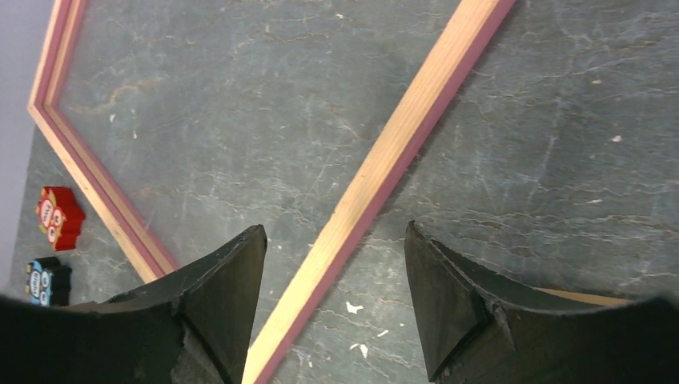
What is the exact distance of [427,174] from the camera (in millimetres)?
184

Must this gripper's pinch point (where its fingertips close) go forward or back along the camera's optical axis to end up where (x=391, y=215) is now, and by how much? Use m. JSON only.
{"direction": "forward", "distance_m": 0.045}

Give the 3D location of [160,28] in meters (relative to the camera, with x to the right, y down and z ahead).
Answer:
(-0.159, -0.148, 0.309)

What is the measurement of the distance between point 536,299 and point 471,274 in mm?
21

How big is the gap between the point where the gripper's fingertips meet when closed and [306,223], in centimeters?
7.7

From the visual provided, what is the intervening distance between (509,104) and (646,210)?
0.070 m

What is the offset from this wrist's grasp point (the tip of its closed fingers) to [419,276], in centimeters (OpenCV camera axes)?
(3.1, 1.3, -2.6)

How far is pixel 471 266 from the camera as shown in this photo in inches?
3.78

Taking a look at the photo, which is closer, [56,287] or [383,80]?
[383,80]

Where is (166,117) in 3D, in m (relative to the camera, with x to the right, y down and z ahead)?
(-0.151, -0.067, 0.303)

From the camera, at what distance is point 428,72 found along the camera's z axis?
16.6cm

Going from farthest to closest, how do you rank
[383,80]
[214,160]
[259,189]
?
1. [214,160]
2. [259,189]
3. [383,80]

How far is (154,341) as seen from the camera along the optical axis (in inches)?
2.36

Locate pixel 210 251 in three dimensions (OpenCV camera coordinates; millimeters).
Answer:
(-100, 46, 272)

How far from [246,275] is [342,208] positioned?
82mm

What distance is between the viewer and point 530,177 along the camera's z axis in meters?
0.159

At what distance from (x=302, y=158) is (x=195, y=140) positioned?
110 millimetres

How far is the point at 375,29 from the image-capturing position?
20.1cm

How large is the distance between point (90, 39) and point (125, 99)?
0.343 ft

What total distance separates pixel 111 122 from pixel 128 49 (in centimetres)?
7.4

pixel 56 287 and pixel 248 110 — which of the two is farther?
pixel 56 287

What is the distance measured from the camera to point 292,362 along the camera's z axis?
9.01 inches

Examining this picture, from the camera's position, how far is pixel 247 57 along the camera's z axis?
0.830 feet

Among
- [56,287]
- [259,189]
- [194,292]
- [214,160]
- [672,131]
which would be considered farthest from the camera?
[56,287]

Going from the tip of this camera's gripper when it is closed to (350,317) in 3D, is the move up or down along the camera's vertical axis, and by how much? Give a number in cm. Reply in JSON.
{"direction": "down", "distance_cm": 5.8}

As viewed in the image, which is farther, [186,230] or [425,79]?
[186,230]

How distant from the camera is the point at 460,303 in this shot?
83mm
